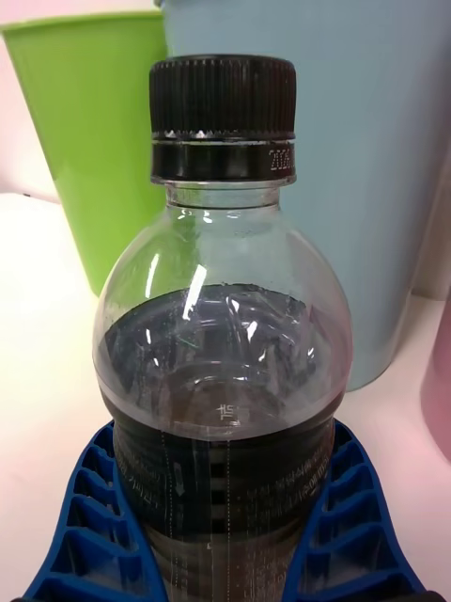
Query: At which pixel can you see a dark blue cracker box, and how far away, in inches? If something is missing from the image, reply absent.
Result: absent
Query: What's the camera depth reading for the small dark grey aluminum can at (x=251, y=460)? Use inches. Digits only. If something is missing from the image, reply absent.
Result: absent
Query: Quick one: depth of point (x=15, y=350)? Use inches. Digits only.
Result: 12.5
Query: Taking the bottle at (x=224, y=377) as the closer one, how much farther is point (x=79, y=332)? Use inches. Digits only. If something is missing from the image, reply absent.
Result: 9.8
